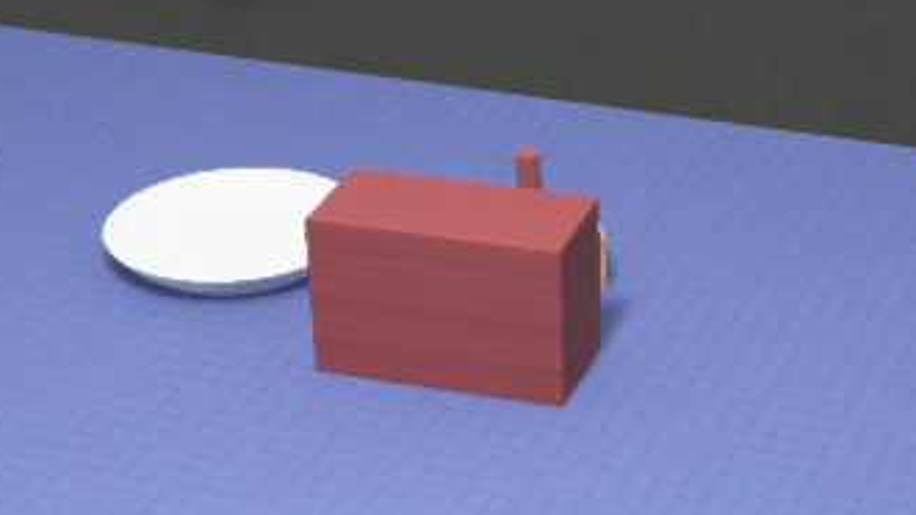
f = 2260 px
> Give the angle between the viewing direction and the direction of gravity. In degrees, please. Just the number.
63
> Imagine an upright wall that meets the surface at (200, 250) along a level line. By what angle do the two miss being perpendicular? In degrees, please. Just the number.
0
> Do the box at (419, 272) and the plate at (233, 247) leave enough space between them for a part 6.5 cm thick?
No
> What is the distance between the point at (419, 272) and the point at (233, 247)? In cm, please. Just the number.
21.2
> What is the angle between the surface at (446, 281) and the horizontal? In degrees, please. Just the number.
90
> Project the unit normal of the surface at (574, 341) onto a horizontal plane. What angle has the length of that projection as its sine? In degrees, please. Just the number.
90
